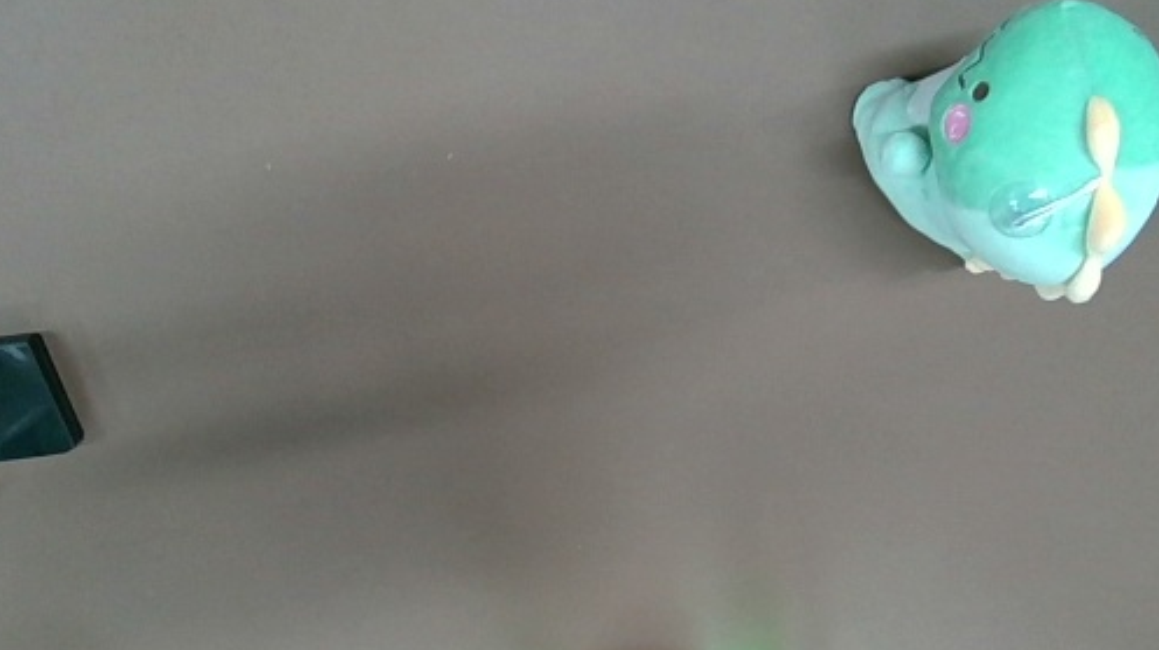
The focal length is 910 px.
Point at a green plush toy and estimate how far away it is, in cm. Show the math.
Location: (1029, 157)
Opposite edges: (980, 45), (1099, 285)
Apparent span = √((1099 − 980)² + (285 − 45)²) = 268 px
True span ≈ 12.0 cm
Distance = focal length × true span / apparent span = 910 × 12.0 / 268 = 40.7 cm
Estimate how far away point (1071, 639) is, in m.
0.728
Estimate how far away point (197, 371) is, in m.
0.607
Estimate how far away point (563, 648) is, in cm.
72.3
